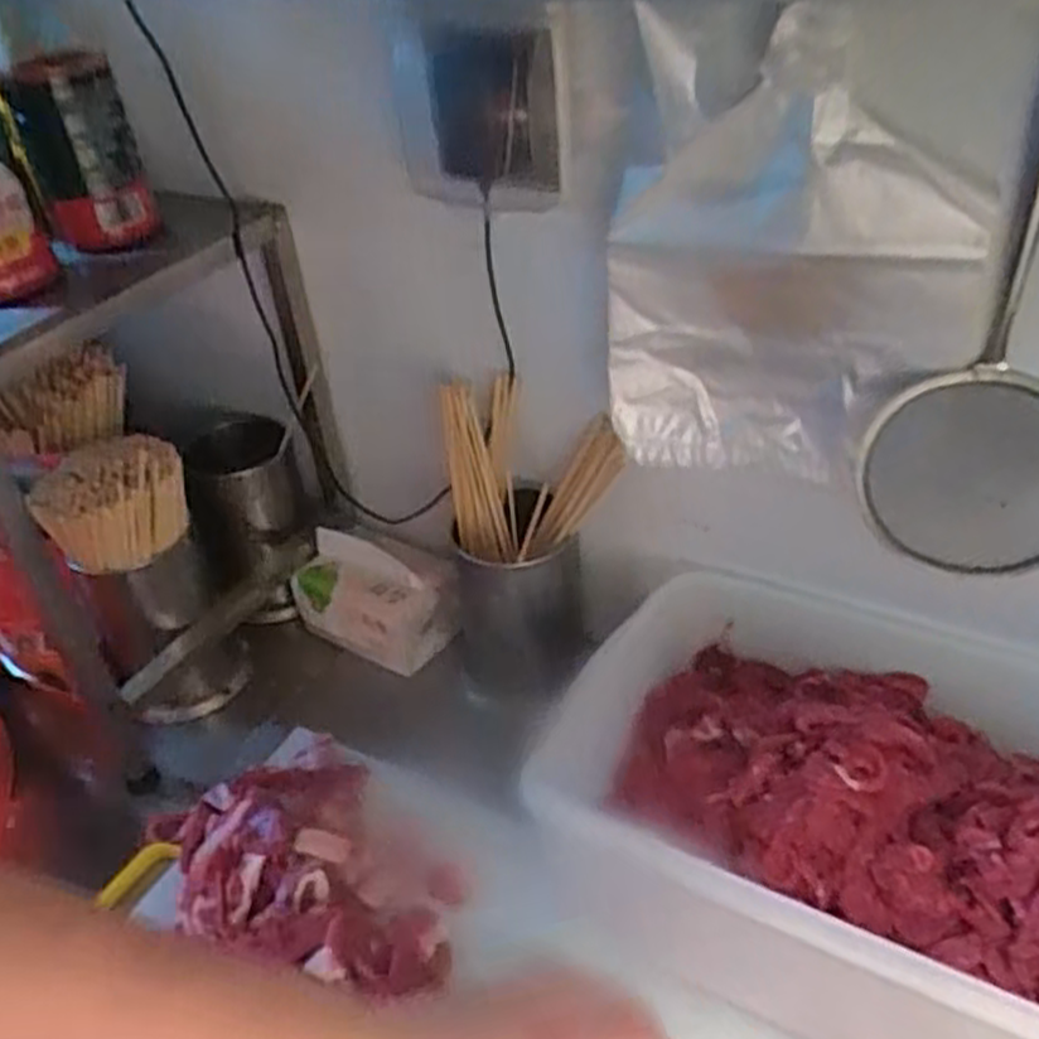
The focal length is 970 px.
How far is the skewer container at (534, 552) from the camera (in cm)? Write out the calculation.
Endpoints: (504, 374), (532, 693)
Physical size ≈ 26.0 cm
Apparent size = √((532 − 504)² + (693 − 374)²) = 320 px
Depth = focal length × physical size ÷ apparent size = 970 × 26.0 ÷ 320 = 78.8 cm
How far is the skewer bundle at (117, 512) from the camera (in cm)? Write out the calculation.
Endpoints: (25, 503), (187, 503)
Physical size ≈ 12.5 cm
Apparent size = 187 − 25 = 162 px
Depth = focal length × physical size ÷ apparent size = 970 × 12.5 ÷ 162 = 74.8 cm
